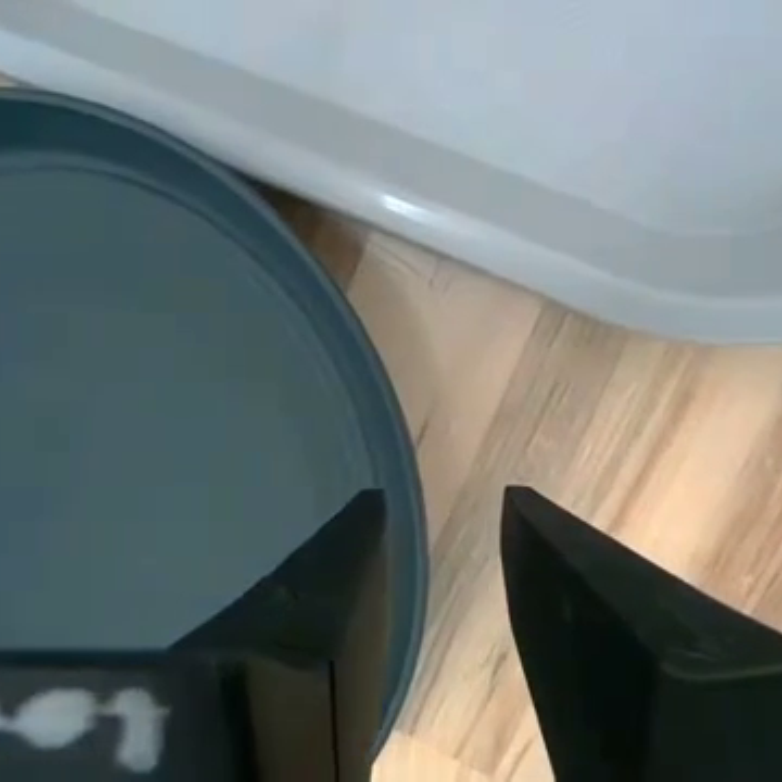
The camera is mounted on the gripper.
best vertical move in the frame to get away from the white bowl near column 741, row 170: down
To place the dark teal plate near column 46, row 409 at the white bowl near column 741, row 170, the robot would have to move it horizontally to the right in the image.
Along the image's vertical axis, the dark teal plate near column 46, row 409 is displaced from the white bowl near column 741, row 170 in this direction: down.
